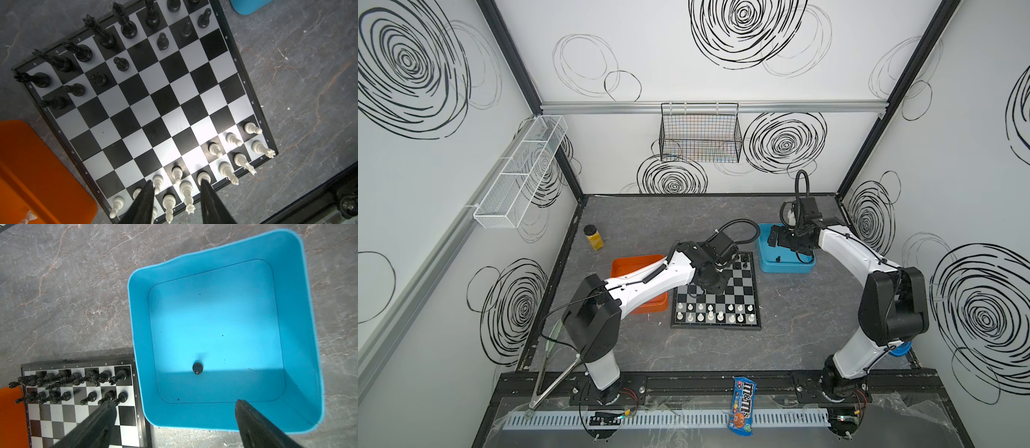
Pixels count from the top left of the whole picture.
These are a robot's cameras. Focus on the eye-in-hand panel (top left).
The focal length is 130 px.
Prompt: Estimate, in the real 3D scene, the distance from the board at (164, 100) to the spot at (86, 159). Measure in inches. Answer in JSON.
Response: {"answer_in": 5.4}

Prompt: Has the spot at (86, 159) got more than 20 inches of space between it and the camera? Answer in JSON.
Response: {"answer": false}

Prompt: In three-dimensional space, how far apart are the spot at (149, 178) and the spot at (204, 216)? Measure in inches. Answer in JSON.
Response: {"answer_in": 5.1}

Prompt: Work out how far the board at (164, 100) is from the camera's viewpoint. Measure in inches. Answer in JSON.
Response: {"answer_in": 7.0}

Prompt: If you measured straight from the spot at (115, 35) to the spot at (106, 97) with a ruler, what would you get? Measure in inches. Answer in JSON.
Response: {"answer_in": 3.0}

